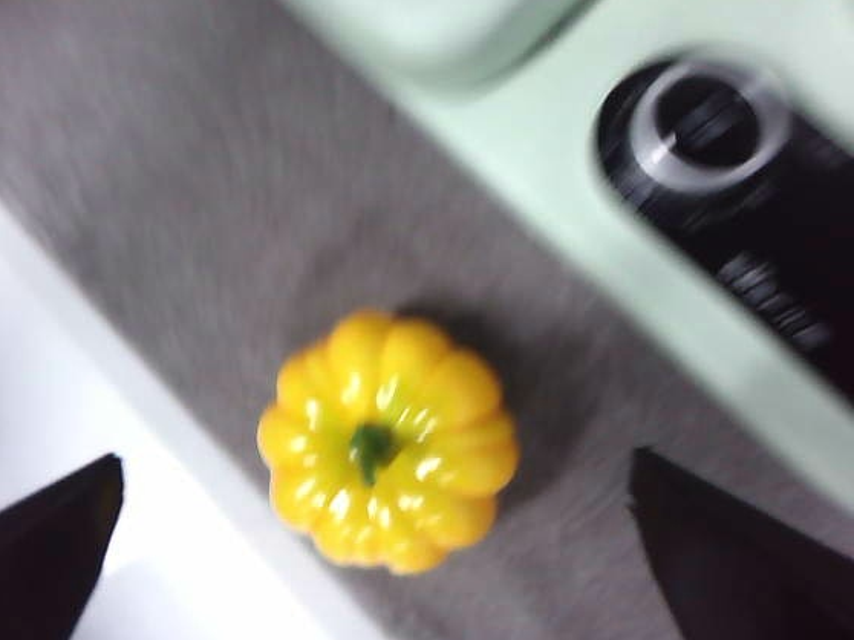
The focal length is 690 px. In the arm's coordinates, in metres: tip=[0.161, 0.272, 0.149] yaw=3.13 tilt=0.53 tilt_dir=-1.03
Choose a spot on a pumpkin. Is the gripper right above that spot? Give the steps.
Pumpkin: pixel (386, 440)
Where the gripper would land: (462, 428)
Offset right in the image ≈ -0.023 m
Offset up in the image ≈ -0.004 m
Image right, in the arm's axes = (cos(yaw), sin(yaw)) = (cos(3.13), sin(3.13)) = (-1.000, 0.012)
Image up, in the arm's axes = (-sin(yaw), cos(yaw)) = (-0.012, -1.000)
Move = offset right * image right + offset up * image up = -0.023 * (-1.000, 0.012) + (-0.004) * (-0.012, -1.000) = (0.023, 0.004) m
Goal = tip + move = (0.161, 0.272) + (0.023, 0.004) = (0.184, 0.276) m
Length of the move = sqrt(0.023^2 + 0.004^2) = 0.023 m
Lined up (within 0.02 m)? 0.023 >= 0.02, so no
